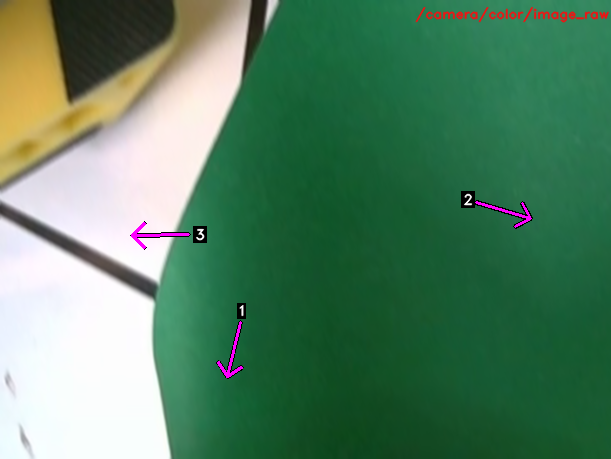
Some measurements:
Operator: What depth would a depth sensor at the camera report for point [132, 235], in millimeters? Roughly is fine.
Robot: 142 millimeters.
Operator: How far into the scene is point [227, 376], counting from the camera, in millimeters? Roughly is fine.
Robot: 100 millimeters.
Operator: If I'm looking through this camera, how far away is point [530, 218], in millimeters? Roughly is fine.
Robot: 81 millimeters.
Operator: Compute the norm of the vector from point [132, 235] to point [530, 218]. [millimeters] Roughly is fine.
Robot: 89 millimeters.
